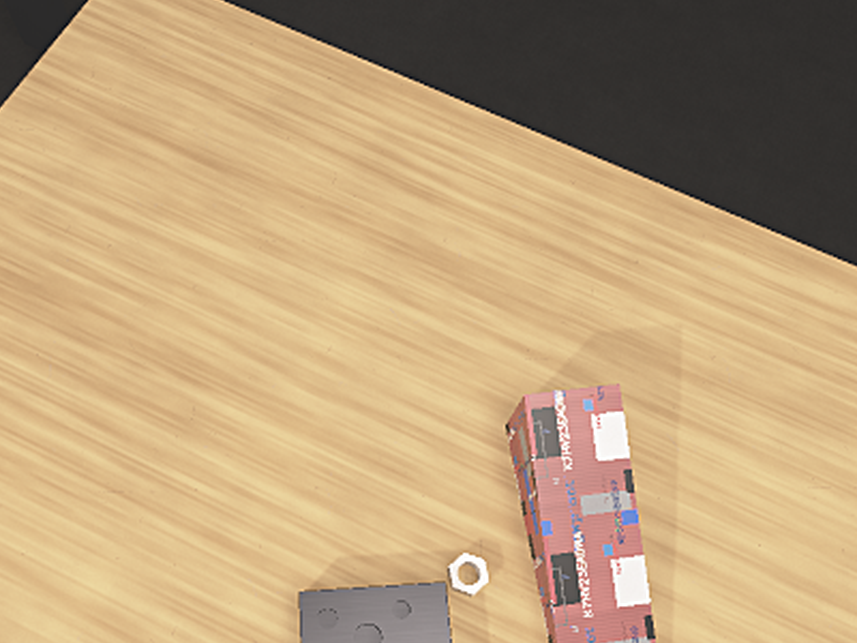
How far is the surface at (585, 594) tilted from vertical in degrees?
74
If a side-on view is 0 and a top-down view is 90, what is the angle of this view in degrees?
63
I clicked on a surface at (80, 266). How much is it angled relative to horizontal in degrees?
0
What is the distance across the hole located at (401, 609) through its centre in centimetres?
1
